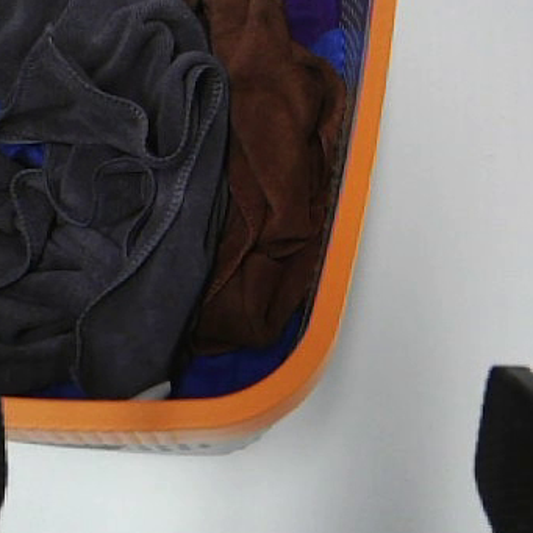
fingertips → the brown cloth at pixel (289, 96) (centimeters) = 31
end effector approach offset of the dark grey towel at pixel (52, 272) (centimeters) = 26
the dark grey towel left-right relation to gripper = left
